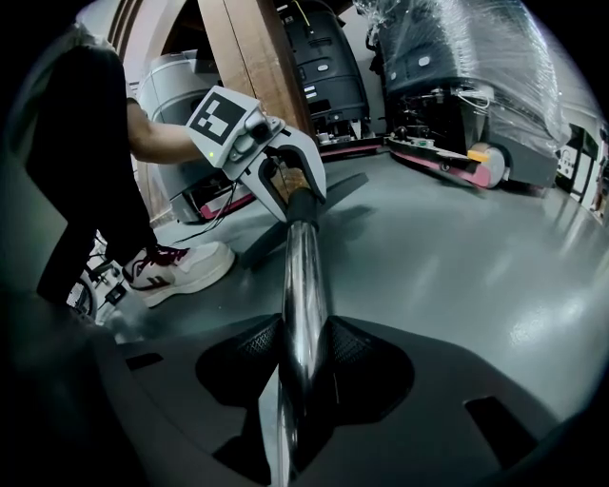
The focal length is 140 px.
Going by depth from the camera, is the chrome wand located at x=303, y=284 the nearer one relative to pixel x=255, y=181? (Y/N) Y
Pixel x=250, y=150 is how far from the camera (centimeters)? 15.7
Which object, pixel x=246, y=145 or pixel x=242, y=198, has more distance to the camera? pixel x=242, y=198
Looking at this photo, would you say pixel x=208, y=293 is nearer to the camera than pixel x=410, y=330? (Y/N) N
